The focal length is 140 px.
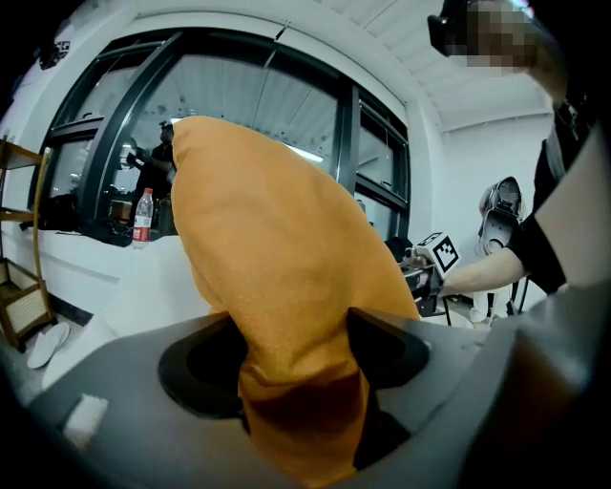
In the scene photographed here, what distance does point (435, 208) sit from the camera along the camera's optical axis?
1.12 meters

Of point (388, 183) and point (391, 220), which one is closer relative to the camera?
point (388, 183)

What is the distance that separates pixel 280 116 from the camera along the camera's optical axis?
2.31m

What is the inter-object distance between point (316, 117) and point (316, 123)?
0.15 meters

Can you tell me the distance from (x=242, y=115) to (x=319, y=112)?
159.0 cm

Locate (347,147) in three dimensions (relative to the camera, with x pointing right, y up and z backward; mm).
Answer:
(333, 734, -961)

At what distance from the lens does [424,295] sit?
0.21 metres

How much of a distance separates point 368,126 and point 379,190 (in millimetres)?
767

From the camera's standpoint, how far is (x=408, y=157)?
1.34 meters

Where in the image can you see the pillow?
(278, 248)

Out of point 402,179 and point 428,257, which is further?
point 402,179

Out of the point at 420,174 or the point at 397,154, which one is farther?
the point at 397,154

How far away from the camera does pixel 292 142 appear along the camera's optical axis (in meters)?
3.17

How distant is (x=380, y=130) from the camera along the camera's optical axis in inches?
47.02

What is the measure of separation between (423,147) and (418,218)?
84.8 centimetres

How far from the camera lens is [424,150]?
45.87 inches

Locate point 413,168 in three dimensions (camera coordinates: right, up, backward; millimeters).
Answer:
(1254, 849, -1293)

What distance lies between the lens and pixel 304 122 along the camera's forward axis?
2454 mm
